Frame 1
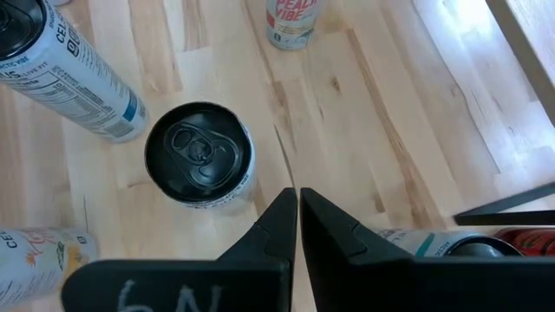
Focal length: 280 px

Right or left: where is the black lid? Left.
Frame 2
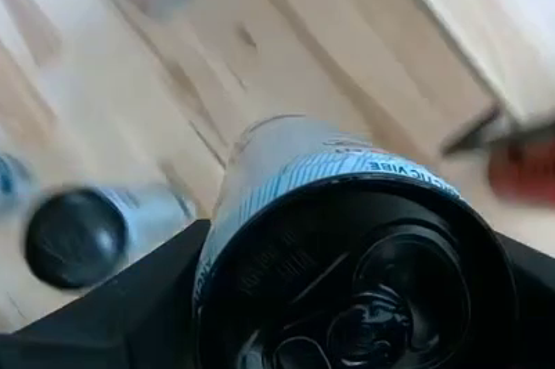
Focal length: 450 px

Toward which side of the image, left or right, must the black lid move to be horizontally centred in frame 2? Right.
